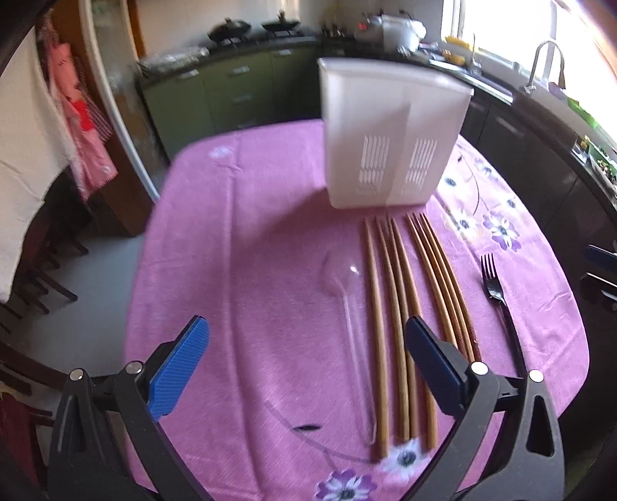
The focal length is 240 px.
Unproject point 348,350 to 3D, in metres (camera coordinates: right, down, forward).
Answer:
(0.035, 0.081, 0.183)

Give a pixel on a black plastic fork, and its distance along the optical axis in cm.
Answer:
(497, 292), 19.3 cm

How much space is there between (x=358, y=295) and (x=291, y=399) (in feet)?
0.358

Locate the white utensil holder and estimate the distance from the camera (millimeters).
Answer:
[390, 135], 188 millimeters

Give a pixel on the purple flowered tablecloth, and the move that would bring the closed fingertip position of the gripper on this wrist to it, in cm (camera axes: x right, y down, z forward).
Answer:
(246,239), offset (-6.4, -4.9, 12.2)

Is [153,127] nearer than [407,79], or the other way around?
[407,79]

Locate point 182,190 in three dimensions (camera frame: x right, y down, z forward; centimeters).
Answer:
(-18.5, -9.3, 31.2)

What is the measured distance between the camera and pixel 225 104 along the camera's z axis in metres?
1.348

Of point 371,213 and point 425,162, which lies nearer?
point 425,162

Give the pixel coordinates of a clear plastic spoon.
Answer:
(349, 308)

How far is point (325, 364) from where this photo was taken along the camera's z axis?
0.580 ft

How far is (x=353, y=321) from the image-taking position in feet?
0.645

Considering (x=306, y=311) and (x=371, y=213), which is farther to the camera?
(x=371, y=213)

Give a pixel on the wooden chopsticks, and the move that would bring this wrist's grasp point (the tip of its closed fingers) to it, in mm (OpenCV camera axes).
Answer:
(401, 308), offset (87, 16, 69)

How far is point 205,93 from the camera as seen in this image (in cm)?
121.4

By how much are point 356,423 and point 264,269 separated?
164 mm

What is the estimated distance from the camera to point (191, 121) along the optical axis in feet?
4.372

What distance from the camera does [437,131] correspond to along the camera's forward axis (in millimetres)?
181

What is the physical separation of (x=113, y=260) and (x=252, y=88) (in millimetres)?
1473

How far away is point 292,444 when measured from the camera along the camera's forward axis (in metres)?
0.139

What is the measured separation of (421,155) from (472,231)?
0.124 m

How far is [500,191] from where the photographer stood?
293 mm
